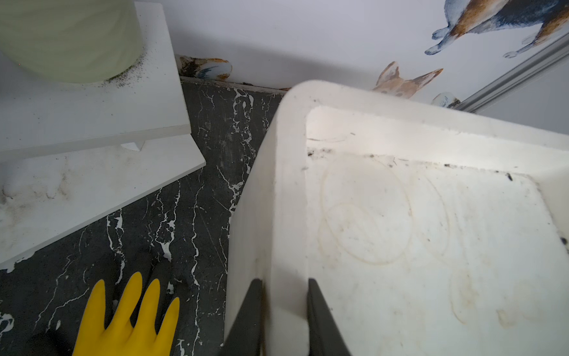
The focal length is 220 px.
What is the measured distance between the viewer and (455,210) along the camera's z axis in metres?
0.15

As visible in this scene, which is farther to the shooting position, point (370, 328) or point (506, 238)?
point (506, 238)

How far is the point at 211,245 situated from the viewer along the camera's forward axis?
12.55 inches

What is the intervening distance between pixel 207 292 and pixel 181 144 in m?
0.20

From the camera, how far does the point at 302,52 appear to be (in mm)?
381

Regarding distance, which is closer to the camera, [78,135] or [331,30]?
[78,135]

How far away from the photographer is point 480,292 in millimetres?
138

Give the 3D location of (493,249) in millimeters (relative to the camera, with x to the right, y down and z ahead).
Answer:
(144, 46, 151)

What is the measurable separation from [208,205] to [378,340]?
27.7 centimetres

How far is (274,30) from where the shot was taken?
33.8cm

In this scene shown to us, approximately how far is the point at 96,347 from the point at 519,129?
0.41m

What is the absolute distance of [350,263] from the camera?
0.396 ft

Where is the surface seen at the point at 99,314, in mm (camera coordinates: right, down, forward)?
(-203, 140, 243)

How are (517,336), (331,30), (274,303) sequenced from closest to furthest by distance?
(274,303), (517,336), (331,30)

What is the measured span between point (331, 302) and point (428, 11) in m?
0.44

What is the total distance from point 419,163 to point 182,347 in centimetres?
32.4

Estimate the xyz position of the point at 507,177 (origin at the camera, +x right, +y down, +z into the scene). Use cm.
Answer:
(18.0, -0.1, 17.5)

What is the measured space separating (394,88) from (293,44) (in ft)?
0.92

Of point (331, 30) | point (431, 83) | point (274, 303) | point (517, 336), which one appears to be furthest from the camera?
point (431, 83)

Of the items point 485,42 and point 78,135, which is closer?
point 78,135

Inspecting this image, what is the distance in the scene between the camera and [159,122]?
0.19 meters

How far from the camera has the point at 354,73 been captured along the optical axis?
1.455 ft

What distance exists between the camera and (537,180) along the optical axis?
184 millimetres
